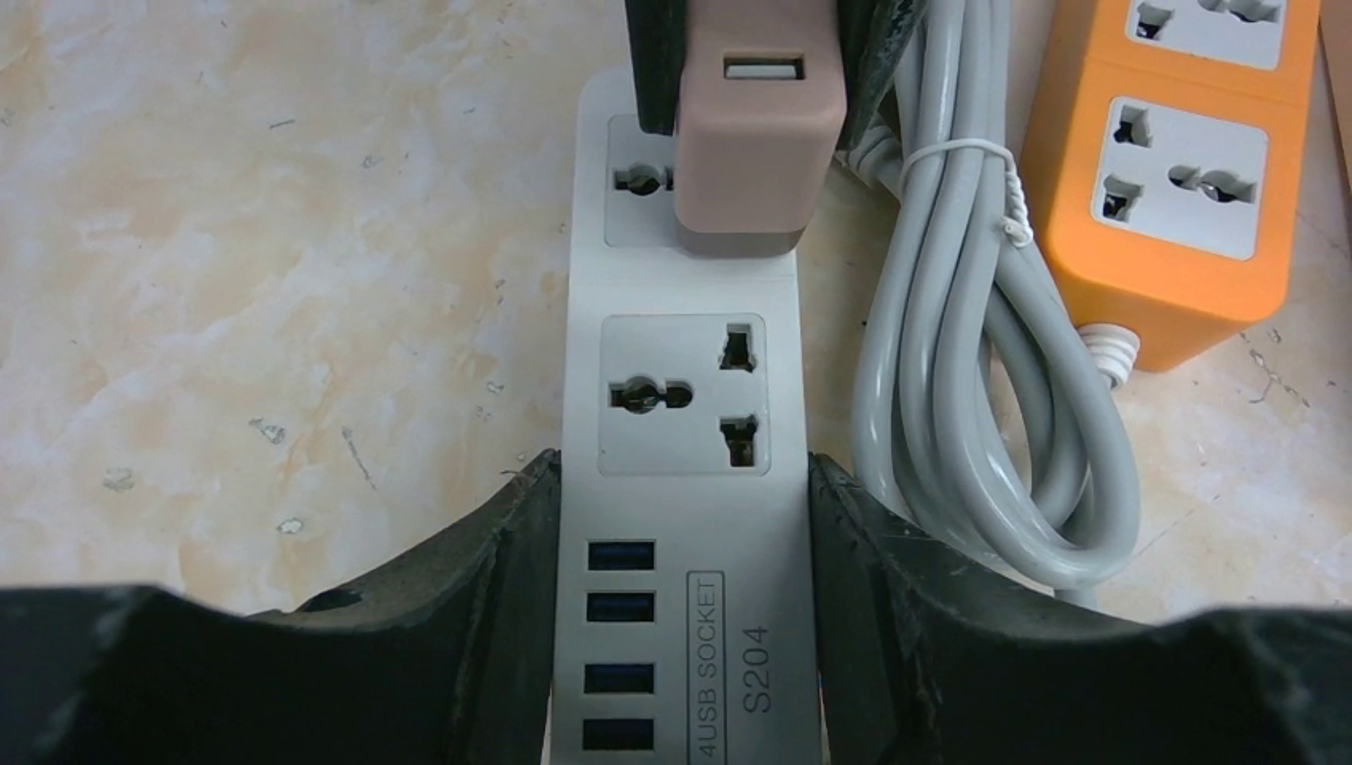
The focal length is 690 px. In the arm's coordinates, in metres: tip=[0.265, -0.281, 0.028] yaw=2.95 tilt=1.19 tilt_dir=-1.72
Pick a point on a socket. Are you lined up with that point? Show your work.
Socket: pixel (683, 614)
Spot straight below the gripper: (687, 471)
Gap right in the image ≈ 0.001 m
Gap up in the image ≈ -0.029 m
Image right, in the arm's axes = (cos(yaw), sin(yaw)) = (cos(2.95), sin(2.95)) = (-0.982, 0.190)
Image up, in the arm's axes = (-sin(yaw), cos(yaw)) = (-0.190, -0.982)
Move = gap right · image right + gap up · image up = 0.001 · (-0.982, 0.190) + (-0.029) · (-0.190, -0.982) = (0.005, 0.029) m
Target = tip + move = (0.265, -0.281) + (0.005, 0.029) = (0.270, -0.252) m
Distance to move = √(0.005² + 0.029²) = 0.029 m
Lined up (within 0.02 m)? 0.029 ≥ 0.02, so no
